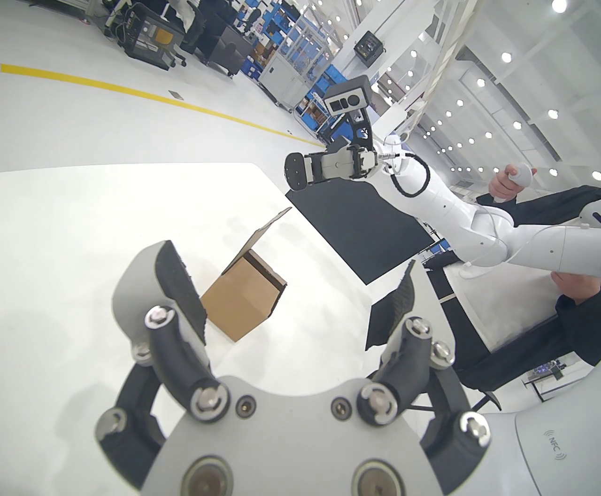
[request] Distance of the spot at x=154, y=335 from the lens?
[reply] 2.8 inches
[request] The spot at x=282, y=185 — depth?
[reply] 105.8 inches
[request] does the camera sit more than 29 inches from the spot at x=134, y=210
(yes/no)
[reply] no
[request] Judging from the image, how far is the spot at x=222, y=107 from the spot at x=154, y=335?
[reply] 138.6 inches
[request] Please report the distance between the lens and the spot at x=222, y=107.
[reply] 113.6 inches
